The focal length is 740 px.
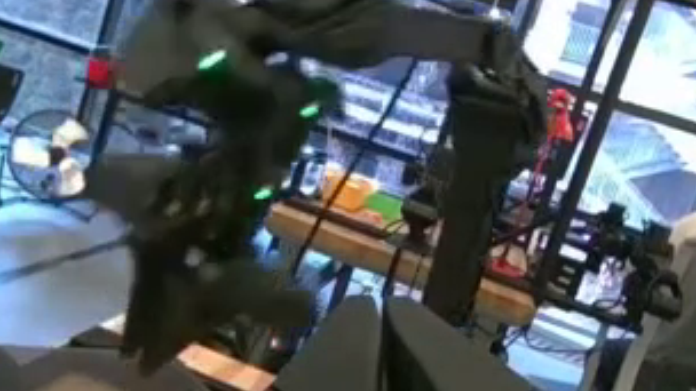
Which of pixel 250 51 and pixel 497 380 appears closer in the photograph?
pixel 497 380

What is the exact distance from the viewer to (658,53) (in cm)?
448.8

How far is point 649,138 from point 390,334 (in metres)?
4.785

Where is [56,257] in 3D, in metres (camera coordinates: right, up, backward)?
(-1.425, -0.301, -3.546)

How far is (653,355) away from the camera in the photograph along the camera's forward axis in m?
2.154

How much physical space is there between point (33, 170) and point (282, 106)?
4.154 metres

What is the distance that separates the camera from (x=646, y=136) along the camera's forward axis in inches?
177.89

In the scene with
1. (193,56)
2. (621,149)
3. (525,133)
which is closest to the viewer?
(193,56)

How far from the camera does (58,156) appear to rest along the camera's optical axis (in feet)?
13.698

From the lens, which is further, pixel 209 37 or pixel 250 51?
pixel 250 51

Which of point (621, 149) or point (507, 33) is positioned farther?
point (621, 149)

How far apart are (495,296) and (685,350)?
638 millimetres

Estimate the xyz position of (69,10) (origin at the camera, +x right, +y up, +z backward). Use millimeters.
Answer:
(-1914, 1274, -4997)

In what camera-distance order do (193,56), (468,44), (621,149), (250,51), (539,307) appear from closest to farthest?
(193,56) < (250,51) < (468,44) < (539,307) < (621,149)

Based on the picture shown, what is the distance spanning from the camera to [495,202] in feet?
2.212

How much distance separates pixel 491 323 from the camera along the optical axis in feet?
6.330

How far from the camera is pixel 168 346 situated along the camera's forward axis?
1.485 feet

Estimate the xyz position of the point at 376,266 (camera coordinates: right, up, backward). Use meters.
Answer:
(0.073, -0.188, -1.975)

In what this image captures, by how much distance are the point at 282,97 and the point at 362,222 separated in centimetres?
180.9

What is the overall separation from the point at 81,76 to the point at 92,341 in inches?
179.97

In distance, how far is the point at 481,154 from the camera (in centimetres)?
66.5

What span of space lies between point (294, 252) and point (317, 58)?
1652mm

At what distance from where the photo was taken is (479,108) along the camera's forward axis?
659 mm
